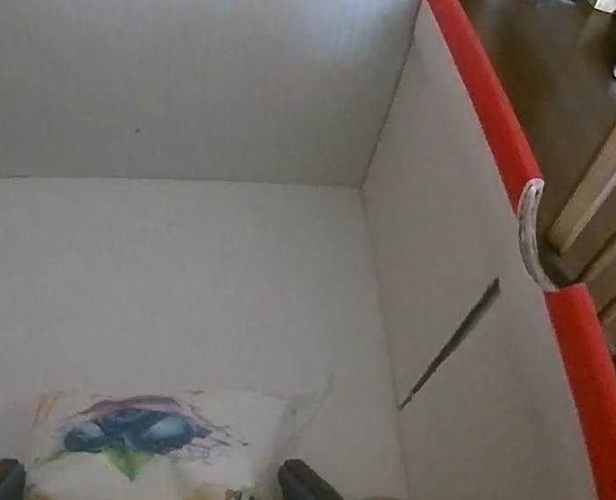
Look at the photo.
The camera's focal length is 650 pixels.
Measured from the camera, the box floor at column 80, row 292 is 221 millimetres away.
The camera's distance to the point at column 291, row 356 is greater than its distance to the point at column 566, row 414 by 101 millimetres.
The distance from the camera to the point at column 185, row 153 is 249 millimetres.
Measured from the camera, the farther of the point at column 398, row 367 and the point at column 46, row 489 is the point at column 398, row 367.
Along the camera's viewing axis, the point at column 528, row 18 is 2053 millimetres out.
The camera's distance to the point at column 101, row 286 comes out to 224 millimetres.
